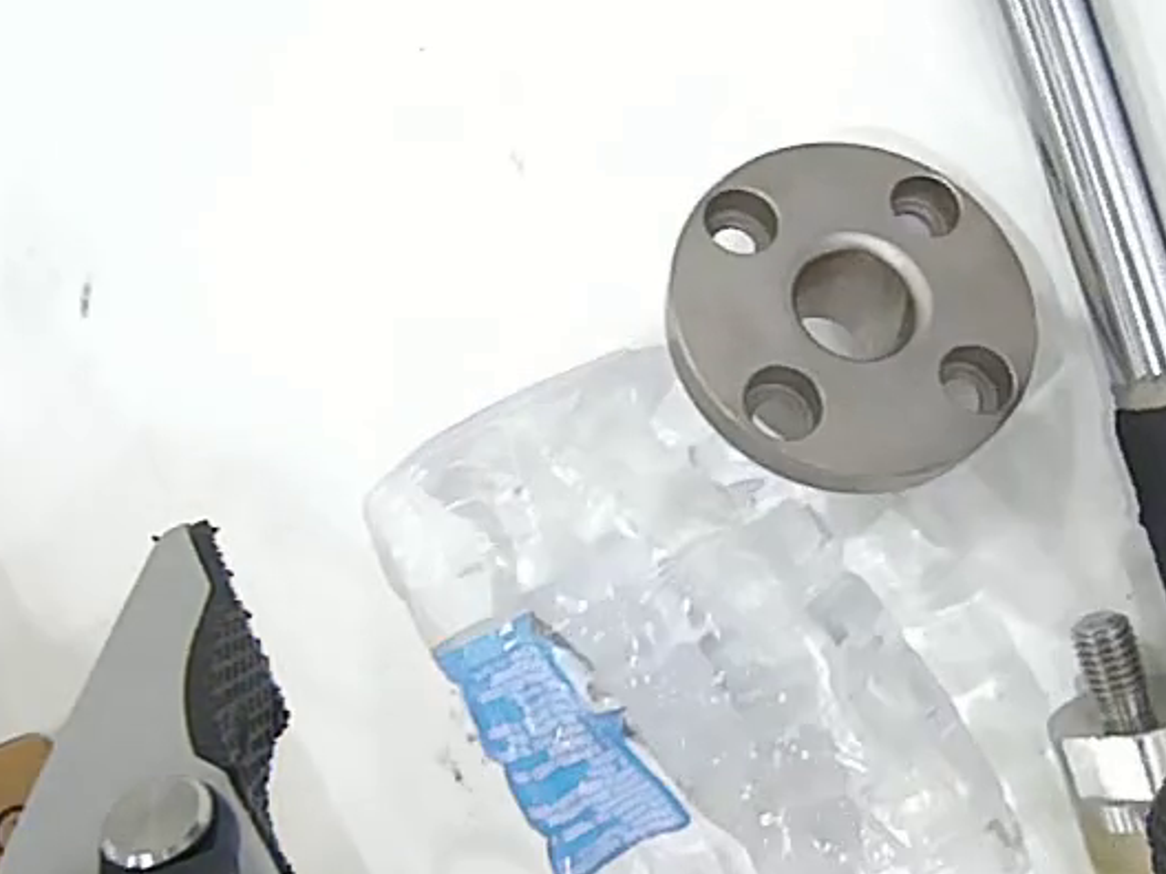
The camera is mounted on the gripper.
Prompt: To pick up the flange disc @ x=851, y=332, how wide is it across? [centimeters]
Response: 5.6 cm.

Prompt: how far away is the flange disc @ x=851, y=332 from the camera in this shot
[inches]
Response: 6.2 in.

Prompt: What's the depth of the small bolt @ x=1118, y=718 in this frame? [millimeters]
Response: 160 mm.

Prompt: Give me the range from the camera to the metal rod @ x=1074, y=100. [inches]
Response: 5.7 in.

